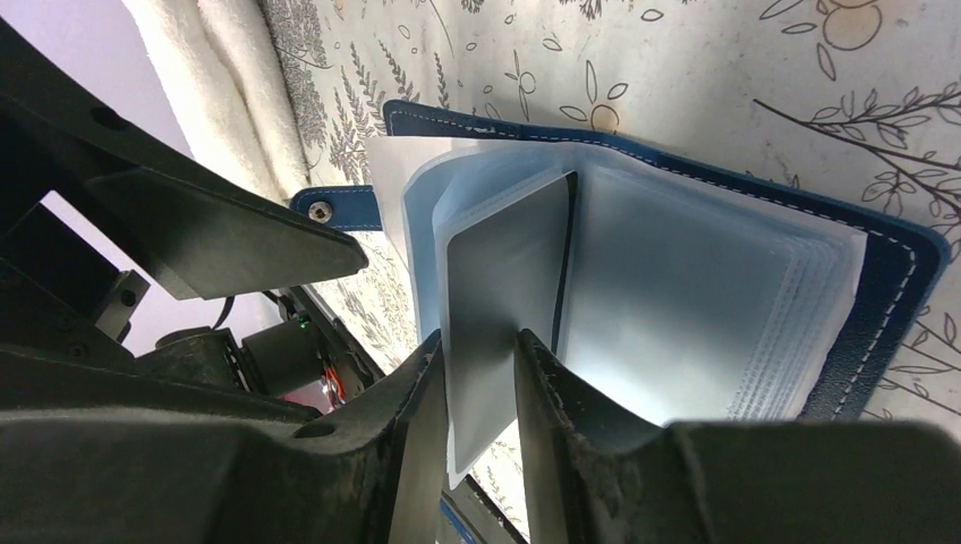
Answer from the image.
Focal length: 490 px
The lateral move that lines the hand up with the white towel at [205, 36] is 17.2 centimeters left.
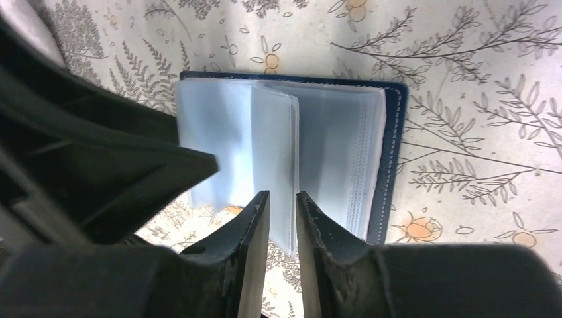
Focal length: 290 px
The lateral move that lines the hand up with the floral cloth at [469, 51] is 8.6 centimeters right.
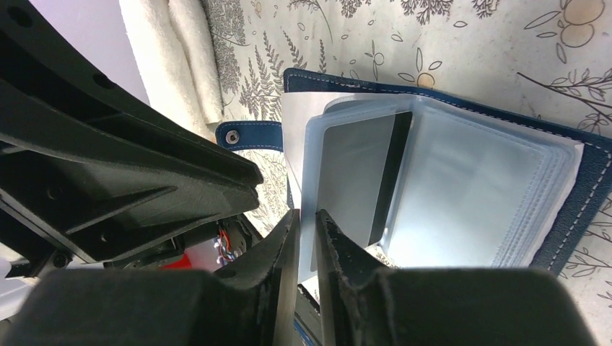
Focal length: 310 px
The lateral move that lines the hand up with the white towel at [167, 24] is 14.5 centimeters left.
